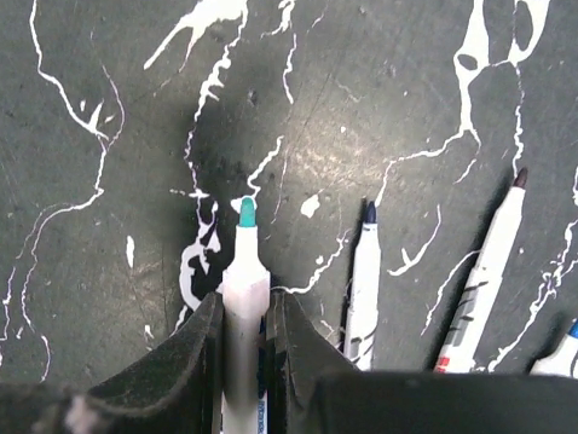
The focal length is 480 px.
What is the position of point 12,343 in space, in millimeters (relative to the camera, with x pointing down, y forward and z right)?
(42, 151, -91)

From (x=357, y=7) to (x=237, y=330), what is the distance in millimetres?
101

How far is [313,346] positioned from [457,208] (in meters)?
0.087

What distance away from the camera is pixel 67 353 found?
0.154 meters

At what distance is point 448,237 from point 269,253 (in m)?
0.060

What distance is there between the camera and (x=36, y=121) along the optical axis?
0.140 metres

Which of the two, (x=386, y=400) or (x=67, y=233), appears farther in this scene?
(x=67, y=233)

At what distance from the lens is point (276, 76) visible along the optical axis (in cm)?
14.5

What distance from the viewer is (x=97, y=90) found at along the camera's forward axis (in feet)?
0.460

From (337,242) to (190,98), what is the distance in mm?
65

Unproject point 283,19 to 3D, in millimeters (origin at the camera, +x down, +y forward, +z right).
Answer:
(-58, 143, -2)

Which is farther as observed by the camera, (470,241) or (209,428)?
(470,241)

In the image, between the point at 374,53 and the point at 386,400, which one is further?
the point at 374,53

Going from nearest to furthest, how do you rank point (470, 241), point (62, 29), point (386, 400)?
point (386, 400)
point (62, 29)
point (470, 241)

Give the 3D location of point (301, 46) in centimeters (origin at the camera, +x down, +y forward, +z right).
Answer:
(-5.0, 14.5, 0.4)

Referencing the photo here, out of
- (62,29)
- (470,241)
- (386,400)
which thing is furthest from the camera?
(470,241)

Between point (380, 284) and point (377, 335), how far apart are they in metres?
0.019

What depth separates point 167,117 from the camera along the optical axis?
0.472 feet

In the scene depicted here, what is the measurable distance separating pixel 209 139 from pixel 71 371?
0.298 feet

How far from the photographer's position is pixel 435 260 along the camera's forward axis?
6.38 inches

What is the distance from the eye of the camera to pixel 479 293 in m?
0.157

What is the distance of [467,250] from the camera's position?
16.3cm

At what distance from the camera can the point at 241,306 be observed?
0.135m
